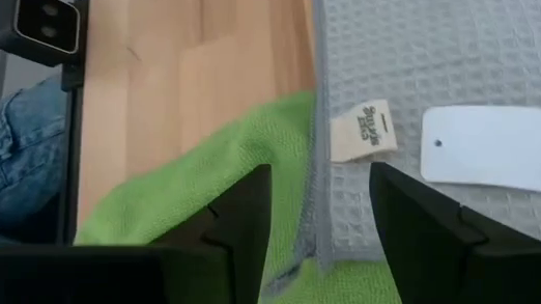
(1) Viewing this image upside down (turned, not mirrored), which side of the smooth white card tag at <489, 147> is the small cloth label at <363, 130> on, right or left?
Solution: right
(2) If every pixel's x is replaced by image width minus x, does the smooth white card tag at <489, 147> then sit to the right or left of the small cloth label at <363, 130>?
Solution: left
